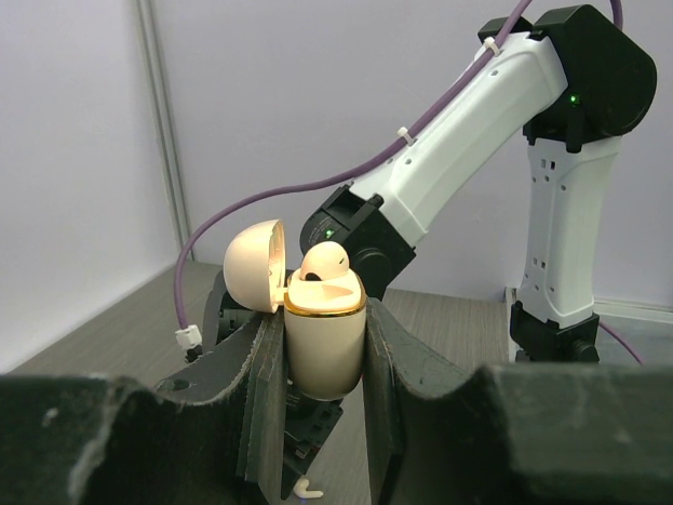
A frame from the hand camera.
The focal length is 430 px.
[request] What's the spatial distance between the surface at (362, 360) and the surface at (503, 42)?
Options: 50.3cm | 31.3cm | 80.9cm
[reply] 31.3cm
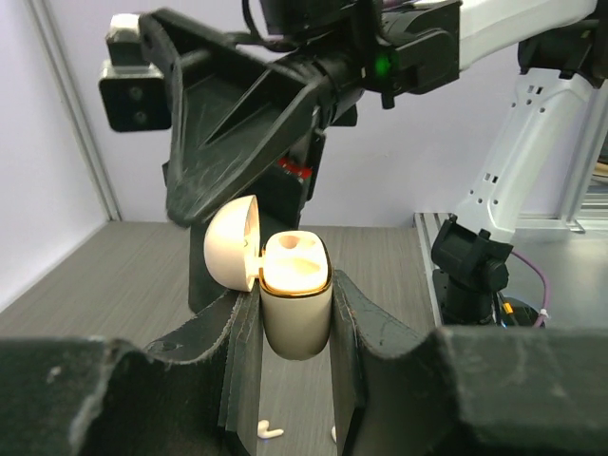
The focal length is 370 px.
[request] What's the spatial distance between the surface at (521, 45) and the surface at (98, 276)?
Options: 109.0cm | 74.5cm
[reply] 74.5cm
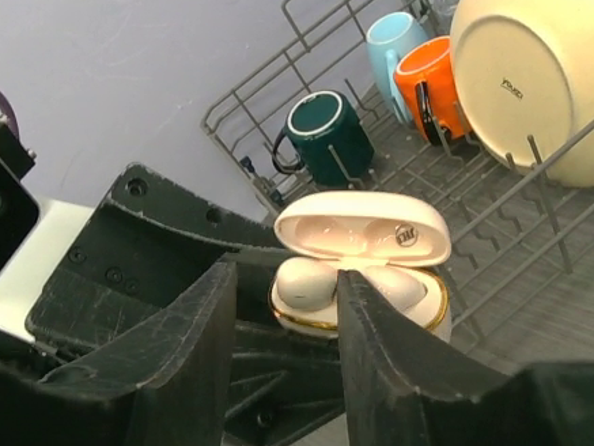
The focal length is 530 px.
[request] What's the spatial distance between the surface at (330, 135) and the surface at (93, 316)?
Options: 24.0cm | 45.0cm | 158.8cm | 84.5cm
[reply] 45.0cm
